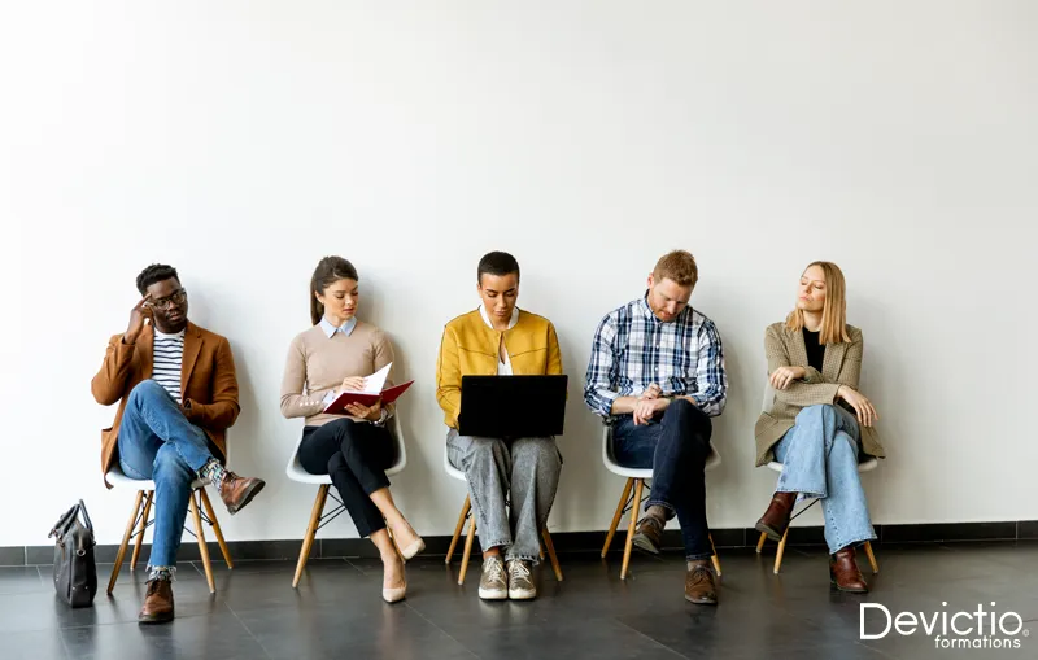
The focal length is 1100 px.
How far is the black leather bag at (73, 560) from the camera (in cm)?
376.8
